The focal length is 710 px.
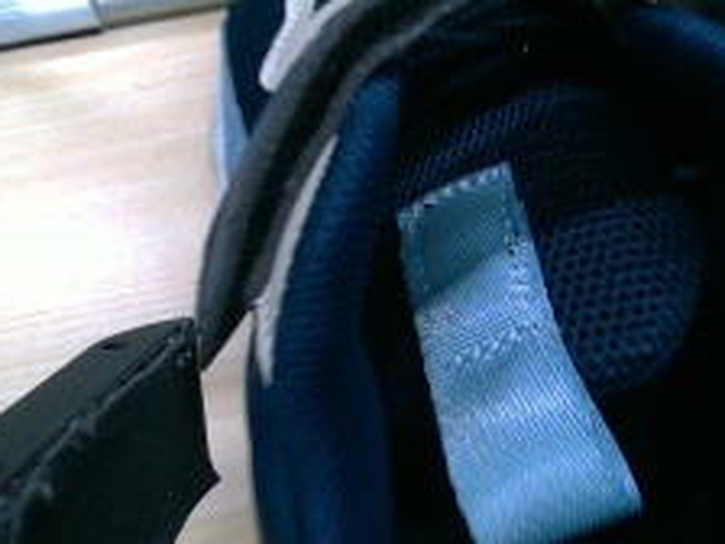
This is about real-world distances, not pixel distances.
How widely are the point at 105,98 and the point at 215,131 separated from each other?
0.100 ft

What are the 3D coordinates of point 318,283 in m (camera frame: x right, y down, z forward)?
(-0.004, 0.001, 0.078)

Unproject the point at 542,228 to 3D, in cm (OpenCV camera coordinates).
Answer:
(2.4, -0.6, 9.2)

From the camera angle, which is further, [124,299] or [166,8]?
[166,8]

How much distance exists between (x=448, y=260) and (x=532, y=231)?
0.012 meters

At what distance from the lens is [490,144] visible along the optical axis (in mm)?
96

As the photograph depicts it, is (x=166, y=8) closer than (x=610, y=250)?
No

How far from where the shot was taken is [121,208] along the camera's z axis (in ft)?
0.594

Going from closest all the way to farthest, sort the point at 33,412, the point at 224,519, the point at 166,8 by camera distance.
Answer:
the point at 33,412 → the point at 224,519 → the point at 166,8

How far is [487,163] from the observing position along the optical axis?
0.096m

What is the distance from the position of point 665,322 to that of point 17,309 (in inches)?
5.85

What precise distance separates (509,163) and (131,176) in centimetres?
11.8

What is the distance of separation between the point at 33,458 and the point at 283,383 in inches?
0.90

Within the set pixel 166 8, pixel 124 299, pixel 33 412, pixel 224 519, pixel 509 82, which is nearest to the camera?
pixel 33 412

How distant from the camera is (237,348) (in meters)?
0.164

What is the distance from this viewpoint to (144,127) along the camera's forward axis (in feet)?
0.622

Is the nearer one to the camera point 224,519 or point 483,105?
point 483,105

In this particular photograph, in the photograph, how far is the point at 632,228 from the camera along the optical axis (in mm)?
78

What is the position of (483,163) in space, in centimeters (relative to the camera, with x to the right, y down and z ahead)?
(1.7, -1.5, 9.6)

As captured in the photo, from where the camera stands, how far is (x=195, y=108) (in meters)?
0.191

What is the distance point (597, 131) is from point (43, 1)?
0.538 ft

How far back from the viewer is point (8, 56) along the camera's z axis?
0.661ft

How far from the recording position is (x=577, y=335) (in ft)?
0.286
